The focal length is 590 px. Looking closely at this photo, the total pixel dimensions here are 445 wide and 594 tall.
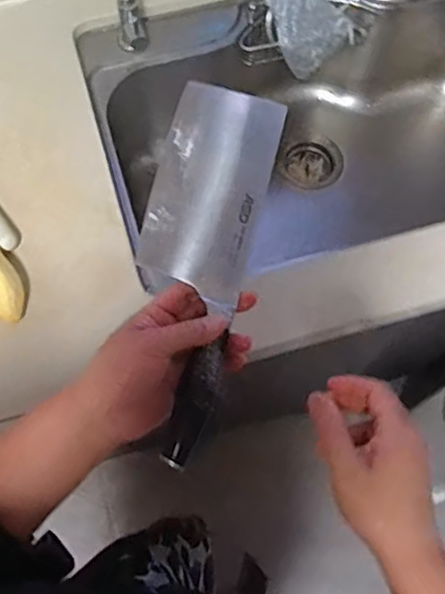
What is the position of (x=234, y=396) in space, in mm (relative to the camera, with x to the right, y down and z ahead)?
(26, 212, 1263)

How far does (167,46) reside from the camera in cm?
85.4

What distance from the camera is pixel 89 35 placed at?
2.728ft

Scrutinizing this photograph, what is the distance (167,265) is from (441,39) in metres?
0.745

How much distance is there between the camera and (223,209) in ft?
1.525

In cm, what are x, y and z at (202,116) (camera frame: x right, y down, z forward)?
(-1.7, -14.6, 47.9)

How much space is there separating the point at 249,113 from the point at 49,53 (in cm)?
45.4

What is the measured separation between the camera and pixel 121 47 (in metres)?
0.842

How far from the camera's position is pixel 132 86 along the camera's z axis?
84.1cm

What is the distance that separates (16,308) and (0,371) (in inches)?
2.80

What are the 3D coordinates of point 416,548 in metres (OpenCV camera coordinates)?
(0.124, 0.161, 0.386)

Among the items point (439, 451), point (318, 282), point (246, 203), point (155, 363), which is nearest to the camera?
point (155, 363)

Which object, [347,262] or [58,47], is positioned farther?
[58,47]

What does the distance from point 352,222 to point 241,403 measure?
0.467 metres

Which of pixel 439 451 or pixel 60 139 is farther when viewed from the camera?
pixel 439 451

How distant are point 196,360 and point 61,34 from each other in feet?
1.917

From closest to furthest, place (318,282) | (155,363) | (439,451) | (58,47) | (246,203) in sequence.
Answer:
(155,363) → (246,203) → (318,282) → (58,47) → (439,451)

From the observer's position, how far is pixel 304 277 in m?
0.684

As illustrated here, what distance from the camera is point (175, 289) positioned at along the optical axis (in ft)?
1.512

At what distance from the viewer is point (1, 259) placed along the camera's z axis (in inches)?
25.79

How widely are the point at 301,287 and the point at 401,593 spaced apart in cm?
36.3

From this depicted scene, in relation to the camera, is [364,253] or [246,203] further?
[364,253]

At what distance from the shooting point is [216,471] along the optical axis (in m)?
1.250
